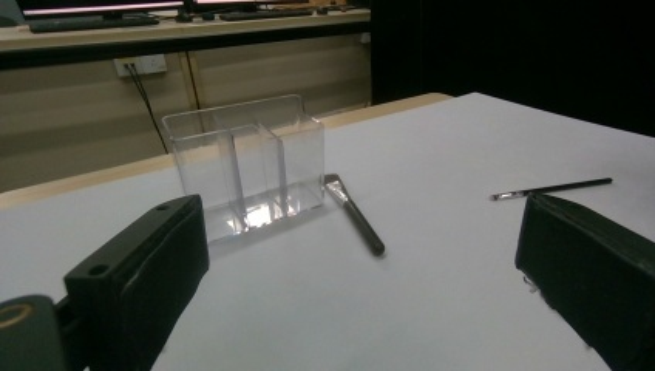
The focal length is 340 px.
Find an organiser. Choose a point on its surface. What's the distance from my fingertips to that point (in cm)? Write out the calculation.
Where the fingertips would meet: pixel (356, 207), depth ≈ 11.4 cm
Organiser: pixel (246, 144), depth ≈ 26.9 cm
Forward = object depth - fingertip depth = 26.9 - 11.4 = 15.5 cm
Right of the fingertips ≈ -7.5 cm
Down from the fingertips ≈ -4.1 cm
Total distance = sqrt(forward^2 + right^2 + down^2) = sqrt(15.5^2 + (-7.5)^2 + (-4.1)^2) = 17.7 cm
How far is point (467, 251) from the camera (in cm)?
28.3
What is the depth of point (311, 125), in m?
0.323
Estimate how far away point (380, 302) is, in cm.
23.8
